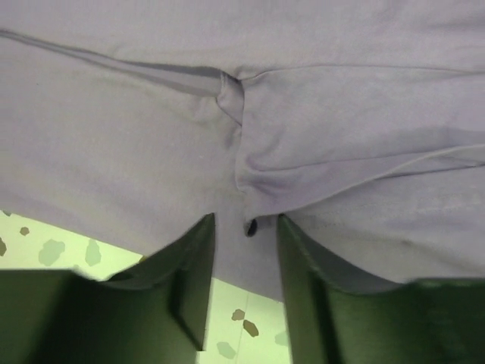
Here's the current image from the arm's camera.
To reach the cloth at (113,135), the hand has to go left.
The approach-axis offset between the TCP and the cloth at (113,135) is 2.7 in.
